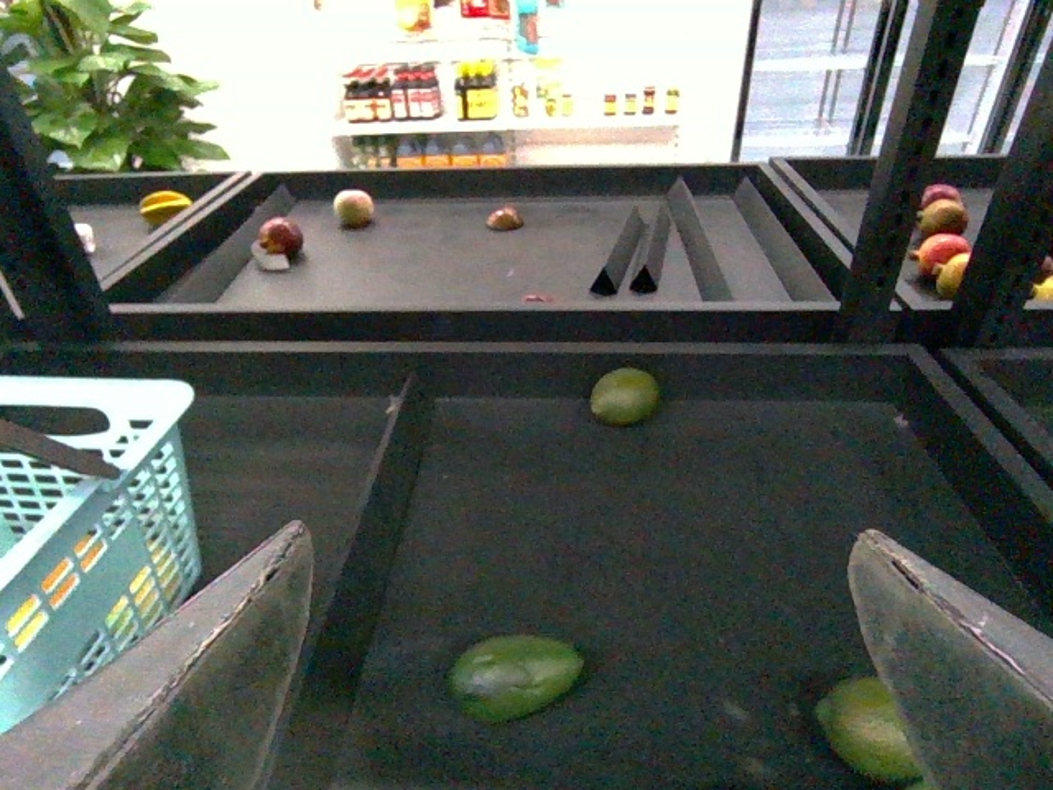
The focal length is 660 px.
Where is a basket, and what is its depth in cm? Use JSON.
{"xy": [74, 530], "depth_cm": 40.4}
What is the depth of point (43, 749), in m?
0.059
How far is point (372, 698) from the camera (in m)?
0.511
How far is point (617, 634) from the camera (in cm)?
54.9
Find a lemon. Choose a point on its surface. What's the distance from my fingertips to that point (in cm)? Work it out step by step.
Where the fingertips would meet: pixel (578, 550), depth ≈ 10.0 cm
Lemon: pixel (627, 395), depth ≈ 78.6 cm
Forward = object depth − fingertip depth = 78.6 − 10.0 = 68.6 cm
Right of the fingertips ≈ 11.3 cm
Down from the fingertips ≈ -3.1 cm
Total distance = √(forward² + right² + down²) = √(68.6² + 11.3² + (-3.1)²) = 69.6 cm
